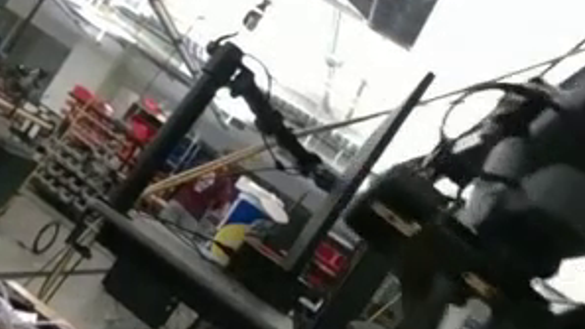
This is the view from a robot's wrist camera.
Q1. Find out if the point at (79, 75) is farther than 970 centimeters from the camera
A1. no

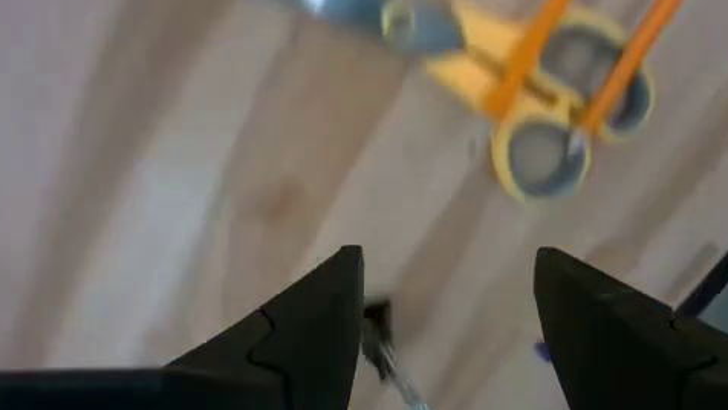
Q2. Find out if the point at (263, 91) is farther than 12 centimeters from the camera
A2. yes

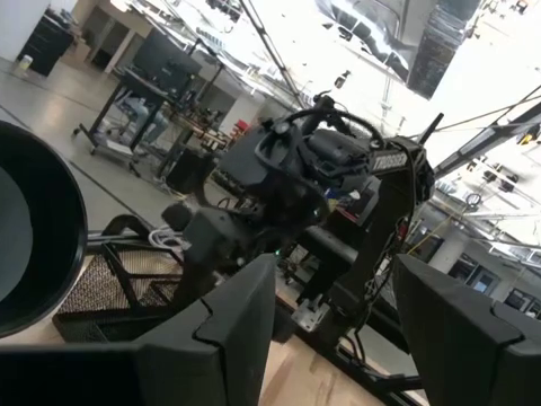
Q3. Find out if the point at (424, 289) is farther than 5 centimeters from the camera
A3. yes

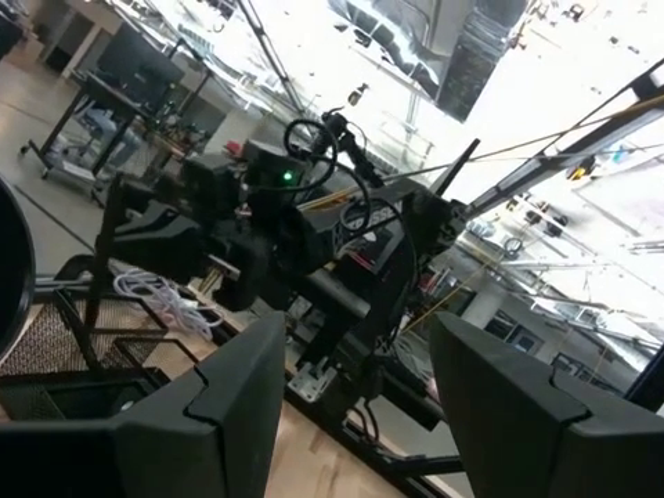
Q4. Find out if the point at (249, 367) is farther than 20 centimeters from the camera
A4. no

